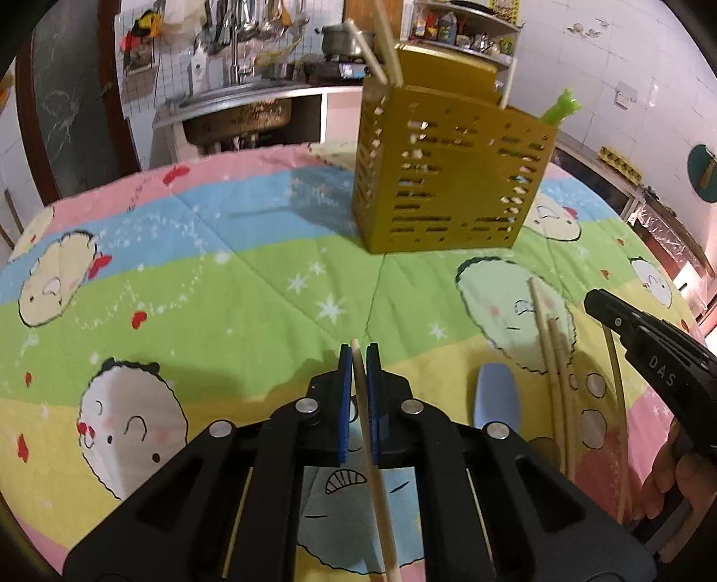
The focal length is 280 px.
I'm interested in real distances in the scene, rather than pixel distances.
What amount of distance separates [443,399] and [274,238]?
0.170 m

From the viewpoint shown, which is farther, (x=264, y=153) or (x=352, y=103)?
(x=352, y=103)

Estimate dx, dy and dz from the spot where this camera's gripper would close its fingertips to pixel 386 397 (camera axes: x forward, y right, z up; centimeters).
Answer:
(-5.3, 0.9, 0.1)

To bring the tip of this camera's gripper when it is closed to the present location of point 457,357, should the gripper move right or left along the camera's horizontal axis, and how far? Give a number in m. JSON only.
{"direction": "right", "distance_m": 0.061}

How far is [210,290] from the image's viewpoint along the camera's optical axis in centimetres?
17.6

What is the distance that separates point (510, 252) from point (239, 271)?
240mm

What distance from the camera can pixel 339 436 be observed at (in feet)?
0.206

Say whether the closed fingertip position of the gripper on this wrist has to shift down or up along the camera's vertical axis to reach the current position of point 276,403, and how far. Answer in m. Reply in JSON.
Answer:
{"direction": "down", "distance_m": 0.028}

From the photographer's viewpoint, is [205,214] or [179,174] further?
[179,174]

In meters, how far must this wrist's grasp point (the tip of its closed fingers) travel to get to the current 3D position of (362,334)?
0.037

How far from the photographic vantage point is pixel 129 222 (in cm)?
21.8

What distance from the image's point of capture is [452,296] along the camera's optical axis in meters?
0.190

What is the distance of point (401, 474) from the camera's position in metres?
0.112

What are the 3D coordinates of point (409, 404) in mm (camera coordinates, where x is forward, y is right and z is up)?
(72, 14, -33)

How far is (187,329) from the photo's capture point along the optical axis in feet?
0.504

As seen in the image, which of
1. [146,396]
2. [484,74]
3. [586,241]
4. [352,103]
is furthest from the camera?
[352,103]

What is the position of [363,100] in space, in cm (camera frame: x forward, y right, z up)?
(18.0, 0.4, 14.3)

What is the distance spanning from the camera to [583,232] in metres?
0.274

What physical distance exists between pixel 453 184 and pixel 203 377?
0.209 metres

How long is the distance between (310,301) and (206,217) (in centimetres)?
14.0

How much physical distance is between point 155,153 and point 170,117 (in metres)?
0.644

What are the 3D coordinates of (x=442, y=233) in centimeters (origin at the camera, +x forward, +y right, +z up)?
(21.8, 7.0, 4.2)

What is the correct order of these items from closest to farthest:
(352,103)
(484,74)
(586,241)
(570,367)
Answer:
(570,367) → (484,74) → (586,241) → (352,103)

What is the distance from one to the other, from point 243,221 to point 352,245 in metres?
0.100

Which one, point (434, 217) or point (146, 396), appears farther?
point (434, 217)

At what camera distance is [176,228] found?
21.4 centimetres

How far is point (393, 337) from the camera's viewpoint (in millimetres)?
166
